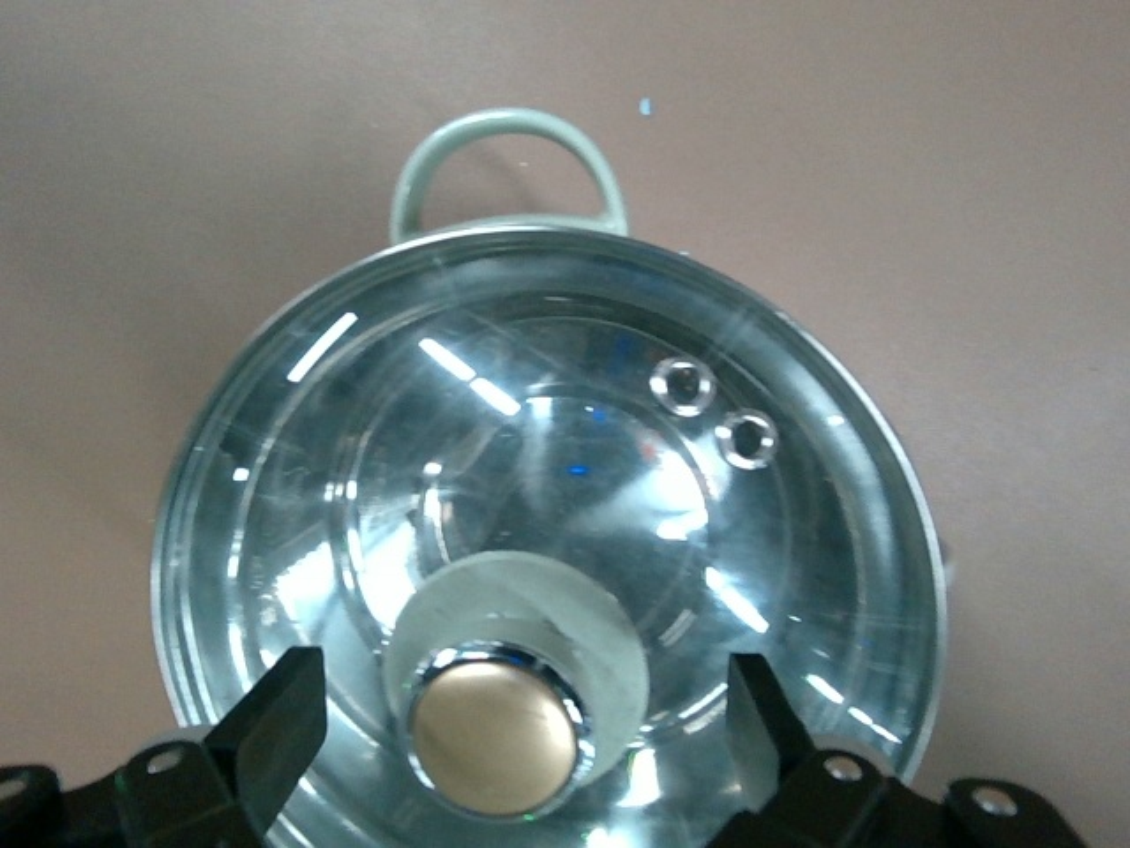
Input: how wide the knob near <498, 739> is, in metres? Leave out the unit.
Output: 0.062
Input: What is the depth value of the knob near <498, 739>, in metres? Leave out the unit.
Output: 0.144
